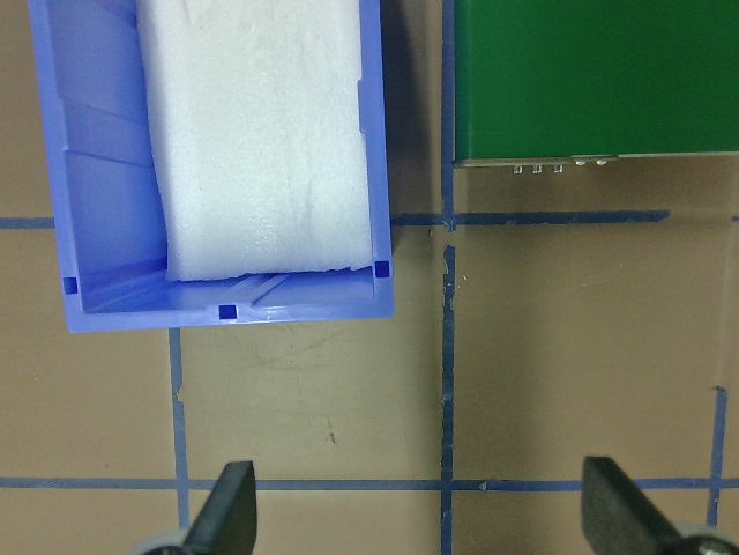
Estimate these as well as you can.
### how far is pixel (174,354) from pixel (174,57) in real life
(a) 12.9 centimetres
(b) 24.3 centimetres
b

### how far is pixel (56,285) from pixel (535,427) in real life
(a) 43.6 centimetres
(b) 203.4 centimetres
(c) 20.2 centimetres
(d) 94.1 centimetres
a

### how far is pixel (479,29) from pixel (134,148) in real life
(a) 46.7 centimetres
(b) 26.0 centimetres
b

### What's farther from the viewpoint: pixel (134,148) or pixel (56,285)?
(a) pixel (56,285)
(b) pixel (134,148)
a

